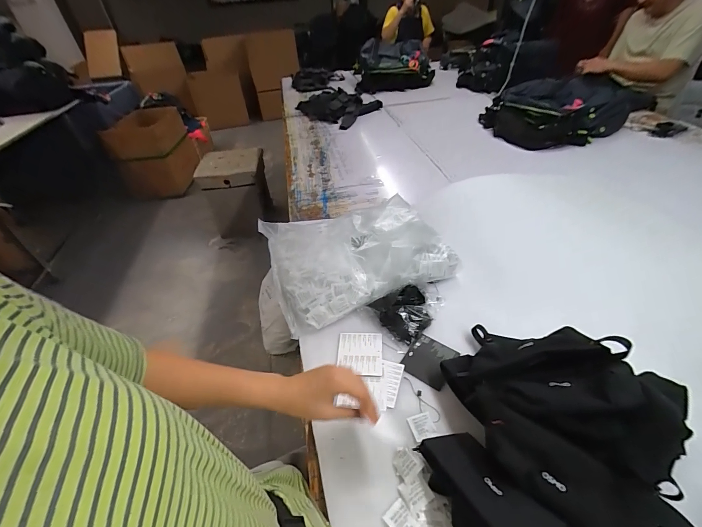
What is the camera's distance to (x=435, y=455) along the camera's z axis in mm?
470

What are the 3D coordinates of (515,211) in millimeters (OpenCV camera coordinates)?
(559, -176, 1083)

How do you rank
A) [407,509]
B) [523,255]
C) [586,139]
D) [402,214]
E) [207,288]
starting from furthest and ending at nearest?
[207,288] > [586,139] > [523,255] > [402,214] > [407,509]

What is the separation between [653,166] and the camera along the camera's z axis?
1.500 m

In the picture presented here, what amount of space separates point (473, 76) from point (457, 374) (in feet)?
8.427

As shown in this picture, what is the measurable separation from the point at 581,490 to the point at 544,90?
2118 millimetres

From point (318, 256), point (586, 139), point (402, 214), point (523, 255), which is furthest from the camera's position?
point (586, 139)

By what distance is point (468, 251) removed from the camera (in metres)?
1.118

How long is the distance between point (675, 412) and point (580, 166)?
144.5cm

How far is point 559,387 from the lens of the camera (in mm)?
459

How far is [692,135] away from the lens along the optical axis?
59.20 inches

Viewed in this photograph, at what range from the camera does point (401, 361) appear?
631 mm

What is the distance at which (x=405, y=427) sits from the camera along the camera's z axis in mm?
537

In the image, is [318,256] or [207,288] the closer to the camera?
[318,256]

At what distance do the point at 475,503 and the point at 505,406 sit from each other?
0.423ft

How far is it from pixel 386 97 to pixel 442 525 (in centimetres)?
263.5

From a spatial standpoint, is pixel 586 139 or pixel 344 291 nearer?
pixel 344 291

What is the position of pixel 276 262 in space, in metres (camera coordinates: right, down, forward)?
(-0.187, -0.004, 0.795)

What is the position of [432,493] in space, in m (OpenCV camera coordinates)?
(0.117, 0.330, 0.457)

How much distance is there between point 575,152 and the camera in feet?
4.863

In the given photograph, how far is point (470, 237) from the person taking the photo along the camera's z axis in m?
1.109

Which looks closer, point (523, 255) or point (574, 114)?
point (523, 255)

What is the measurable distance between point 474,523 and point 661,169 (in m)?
1.861
